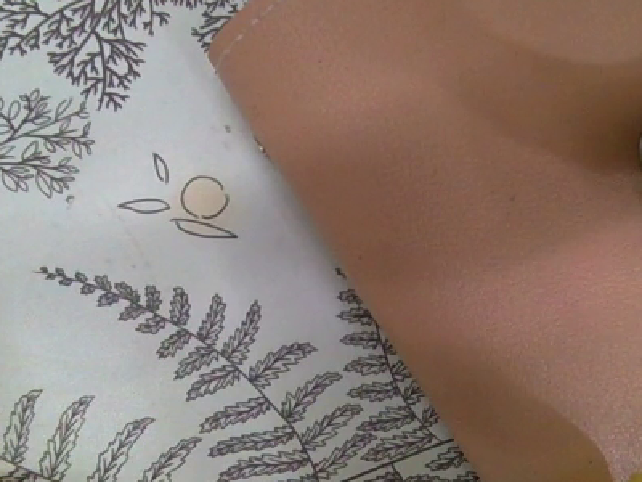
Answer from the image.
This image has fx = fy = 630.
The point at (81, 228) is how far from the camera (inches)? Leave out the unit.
3.9
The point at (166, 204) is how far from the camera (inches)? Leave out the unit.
4.0
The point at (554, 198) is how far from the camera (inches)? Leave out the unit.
3.7
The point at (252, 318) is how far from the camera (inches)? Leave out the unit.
3.9
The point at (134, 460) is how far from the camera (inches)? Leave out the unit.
3.7
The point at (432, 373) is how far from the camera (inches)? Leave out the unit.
3.7
